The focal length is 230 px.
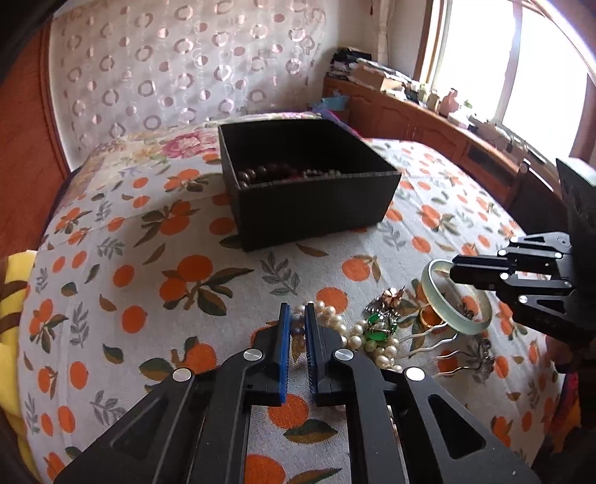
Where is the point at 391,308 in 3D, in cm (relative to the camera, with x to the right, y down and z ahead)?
(6.4, 3.7, 14.5)

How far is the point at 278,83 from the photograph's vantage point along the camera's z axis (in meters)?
1.628

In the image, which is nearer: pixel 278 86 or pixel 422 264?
pixel 422 264

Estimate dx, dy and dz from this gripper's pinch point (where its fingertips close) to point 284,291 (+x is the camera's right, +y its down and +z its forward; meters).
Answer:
(-0.009, -0.010, 0.019)

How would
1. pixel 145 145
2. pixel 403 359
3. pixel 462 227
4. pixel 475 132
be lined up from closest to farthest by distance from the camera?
pixel 403 359 < pixel 462 227 < pixel 145 145 < pixel 475 132

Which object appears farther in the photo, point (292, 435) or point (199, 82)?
point (199, 82)

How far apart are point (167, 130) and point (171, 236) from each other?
1250 mm

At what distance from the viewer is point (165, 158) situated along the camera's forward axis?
79.6cm

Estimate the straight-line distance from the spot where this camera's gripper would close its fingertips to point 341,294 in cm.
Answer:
3.8

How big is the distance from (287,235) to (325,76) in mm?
2309

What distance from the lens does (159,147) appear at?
86.5cm

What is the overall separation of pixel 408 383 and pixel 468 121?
1725mm

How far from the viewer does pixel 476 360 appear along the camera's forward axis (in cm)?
12.1

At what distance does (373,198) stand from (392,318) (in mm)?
92

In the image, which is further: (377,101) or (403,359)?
(377,101)

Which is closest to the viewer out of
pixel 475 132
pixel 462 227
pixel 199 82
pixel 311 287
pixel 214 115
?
pixel 311 287

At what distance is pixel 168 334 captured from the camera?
12.0 centimetres

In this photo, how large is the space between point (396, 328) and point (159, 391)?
0.140 meters

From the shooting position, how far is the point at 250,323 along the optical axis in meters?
0.133

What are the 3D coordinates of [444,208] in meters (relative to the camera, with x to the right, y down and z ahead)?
(0.186, -0.057, 0.243)

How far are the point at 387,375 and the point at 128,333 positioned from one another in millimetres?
151

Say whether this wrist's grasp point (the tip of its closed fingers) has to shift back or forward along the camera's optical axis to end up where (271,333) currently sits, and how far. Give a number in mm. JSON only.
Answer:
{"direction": "back", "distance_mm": 34}

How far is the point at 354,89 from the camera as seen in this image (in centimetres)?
150.7

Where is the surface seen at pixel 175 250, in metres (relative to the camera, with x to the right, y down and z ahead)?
(-0.096, -0.003, 0.162)

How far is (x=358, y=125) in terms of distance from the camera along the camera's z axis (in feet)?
5.384

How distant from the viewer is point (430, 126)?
3.557ft

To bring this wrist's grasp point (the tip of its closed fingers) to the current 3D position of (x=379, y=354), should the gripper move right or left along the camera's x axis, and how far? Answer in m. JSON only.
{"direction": "right", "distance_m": 0.046}
